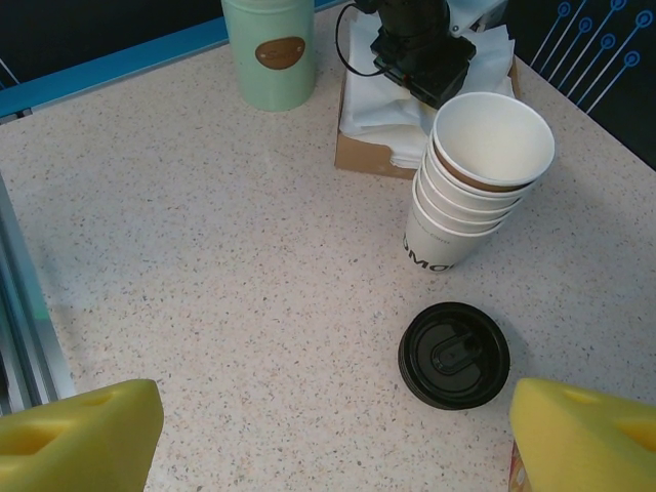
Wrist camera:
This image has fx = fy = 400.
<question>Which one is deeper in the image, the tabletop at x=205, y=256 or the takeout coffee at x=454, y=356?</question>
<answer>The tabletop</answer>
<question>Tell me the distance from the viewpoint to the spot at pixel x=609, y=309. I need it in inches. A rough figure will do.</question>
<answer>17 inches</answer>
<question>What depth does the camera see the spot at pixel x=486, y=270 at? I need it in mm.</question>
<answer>439 millimeters</answer>
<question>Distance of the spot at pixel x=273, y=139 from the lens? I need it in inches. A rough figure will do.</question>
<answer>20 inches</answer>
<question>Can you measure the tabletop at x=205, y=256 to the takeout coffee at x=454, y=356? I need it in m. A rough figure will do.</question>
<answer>0.27 meters</answer>
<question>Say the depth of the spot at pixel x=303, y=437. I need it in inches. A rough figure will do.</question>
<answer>14 inches</answer>
